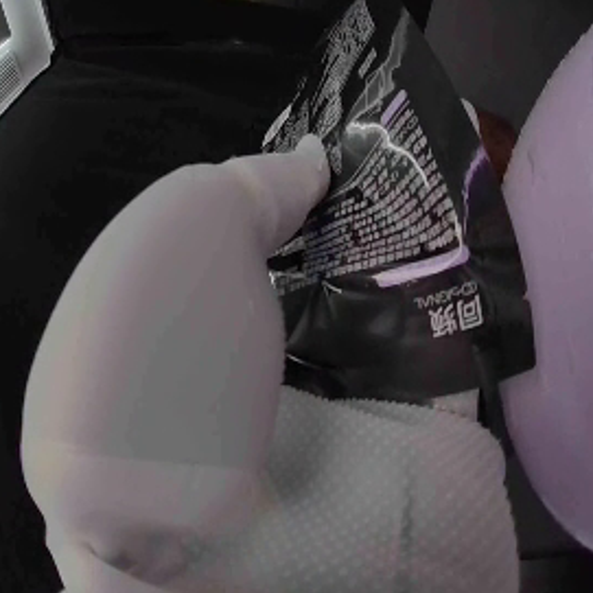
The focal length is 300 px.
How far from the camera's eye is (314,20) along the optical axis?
96.4 centimetres

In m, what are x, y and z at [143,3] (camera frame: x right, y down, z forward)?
(-0.633, -0.984, 0.871)

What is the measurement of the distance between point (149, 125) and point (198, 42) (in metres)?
0.47

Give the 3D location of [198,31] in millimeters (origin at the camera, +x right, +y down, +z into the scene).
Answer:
(-406, -906, 1001)

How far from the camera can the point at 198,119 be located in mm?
889

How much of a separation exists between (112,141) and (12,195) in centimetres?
39.0

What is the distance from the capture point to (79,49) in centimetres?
97.9

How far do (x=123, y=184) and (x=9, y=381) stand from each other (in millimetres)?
535

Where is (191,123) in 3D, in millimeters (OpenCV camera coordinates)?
(-351, -465, 879)

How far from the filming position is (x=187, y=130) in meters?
0.86

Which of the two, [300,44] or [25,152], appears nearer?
[25,152]

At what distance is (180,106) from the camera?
912 mm

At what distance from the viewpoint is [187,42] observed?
3.394 feet

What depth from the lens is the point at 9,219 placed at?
0.62 m

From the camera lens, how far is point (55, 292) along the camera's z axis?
0.57 meters

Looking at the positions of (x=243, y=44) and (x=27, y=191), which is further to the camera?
(x=243, y=44)

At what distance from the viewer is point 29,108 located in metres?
0.82

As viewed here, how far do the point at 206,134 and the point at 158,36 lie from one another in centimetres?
60.9

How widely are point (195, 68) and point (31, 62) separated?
2.881 feet

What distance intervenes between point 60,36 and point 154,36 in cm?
57.0

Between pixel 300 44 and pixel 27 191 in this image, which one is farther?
pixel 300 44
